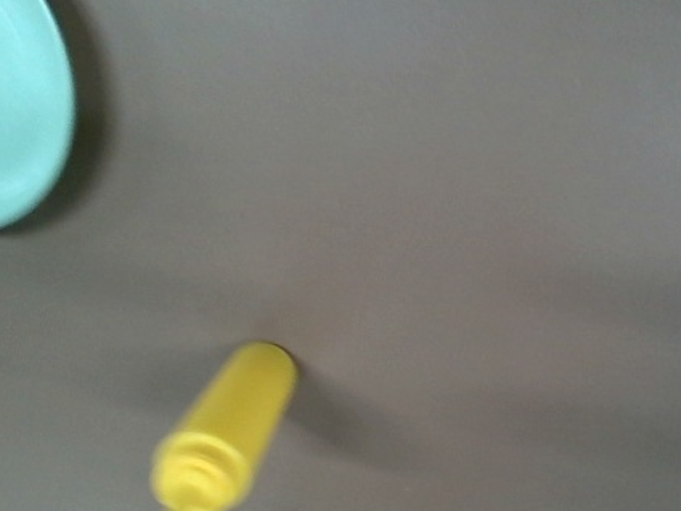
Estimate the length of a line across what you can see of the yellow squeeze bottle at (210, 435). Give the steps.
Actual span ≈ 5.1 cm
Opposite edges: (185, 415), (256, 473)
Span in the image = √((256 − 185)² + (473 − 415)²) = 92 px
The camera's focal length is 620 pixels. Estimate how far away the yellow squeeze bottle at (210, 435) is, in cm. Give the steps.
Distance from the camera = focal length × actual span / span in the image = 620 × 5.1 / 92 = 34.4 cm
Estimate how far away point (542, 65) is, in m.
0.362
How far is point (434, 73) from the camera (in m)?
0.369
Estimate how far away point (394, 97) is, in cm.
37.6
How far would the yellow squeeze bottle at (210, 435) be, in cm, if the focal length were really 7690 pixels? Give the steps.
Distance from the camera = focal length × actual span / span in the image = 7690 × 5.1 / 92 = 426.3 cm
